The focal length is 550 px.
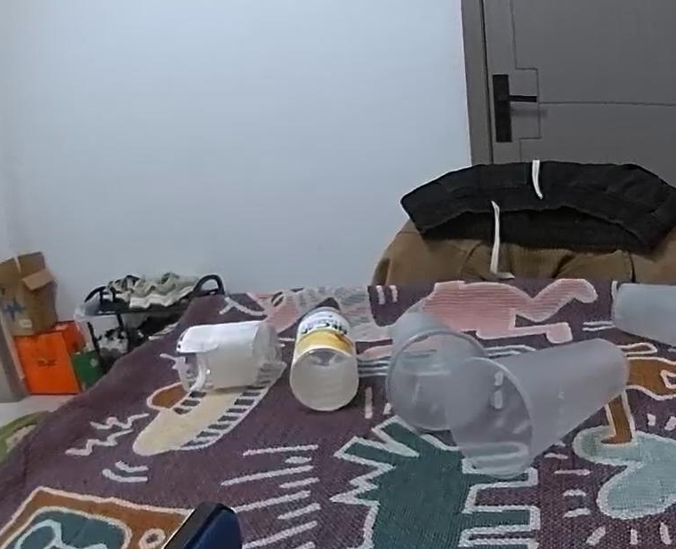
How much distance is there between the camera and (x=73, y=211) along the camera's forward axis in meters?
2.410

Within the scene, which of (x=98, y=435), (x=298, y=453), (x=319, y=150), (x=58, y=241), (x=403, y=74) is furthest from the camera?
(x=58, y=241)

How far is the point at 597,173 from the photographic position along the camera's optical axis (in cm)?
81.7

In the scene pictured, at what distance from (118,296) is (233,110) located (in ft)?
2.827

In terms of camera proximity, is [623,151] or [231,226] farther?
[231,226]

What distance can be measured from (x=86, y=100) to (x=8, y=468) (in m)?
2.203

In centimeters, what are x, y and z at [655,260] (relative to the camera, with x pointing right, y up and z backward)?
(45.0, 3.0, -69.6)

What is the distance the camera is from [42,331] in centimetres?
254.0

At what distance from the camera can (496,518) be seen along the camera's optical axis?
1.047ft

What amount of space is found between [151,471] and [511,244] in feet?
2.140

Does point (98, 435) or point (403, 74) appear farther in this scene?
point (403, 74)

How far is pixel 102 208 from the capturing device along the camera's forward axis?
234.9cm

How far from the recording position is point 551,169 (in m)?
0.874

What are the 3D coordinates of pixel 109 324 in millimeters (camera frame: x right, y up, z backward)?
(-1017, -186, -2272)

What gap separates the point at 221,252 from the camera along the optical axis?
7.330 ft

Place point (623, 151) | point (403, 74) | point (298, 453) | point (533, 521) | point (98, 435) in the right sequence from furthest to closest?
point (403, 74), point (623, 151), point (98, 435), point (298, 453), point (533, 521)

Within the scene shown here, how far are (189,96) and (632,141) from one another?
65.97 inches

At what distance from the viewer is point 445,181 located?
94.8 centimetres

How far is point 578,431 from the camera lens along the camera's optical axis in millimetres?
395

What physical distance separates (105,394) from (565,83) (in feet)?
5.539

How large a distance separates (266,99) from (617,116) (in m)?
1.263

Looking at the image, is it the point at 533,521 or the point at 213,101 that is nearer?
the point at 533,521

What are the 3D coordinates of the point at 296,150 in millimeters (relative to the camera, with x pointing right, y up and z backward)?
(-166, 462, -2025)
